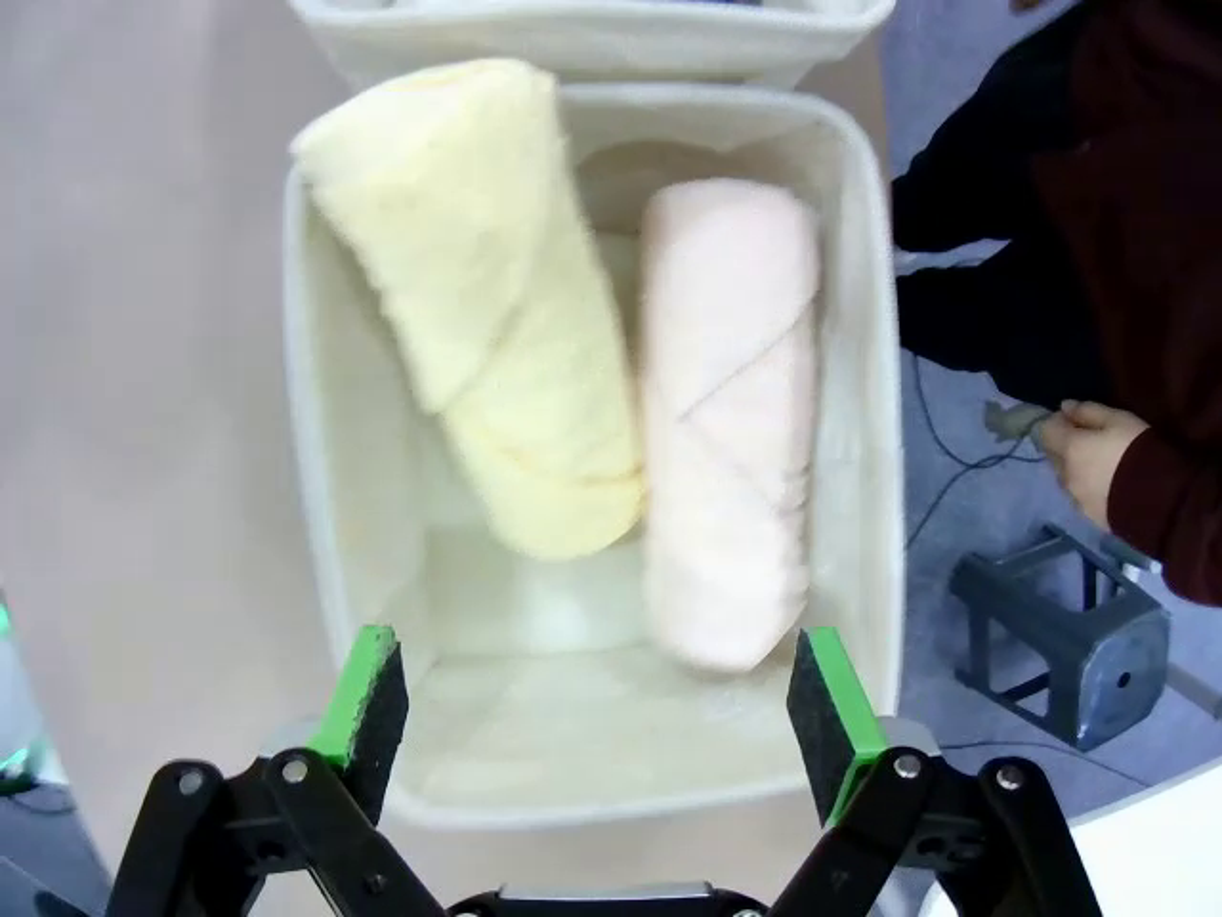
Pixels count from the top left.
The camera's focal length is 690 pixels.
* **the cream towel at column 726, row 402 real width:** 7.3 centimeters.
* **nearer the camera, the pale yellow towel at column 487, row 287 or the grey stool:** The pale yellow towel.
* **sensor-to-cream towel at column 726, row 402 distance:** 27.4 centimeters.
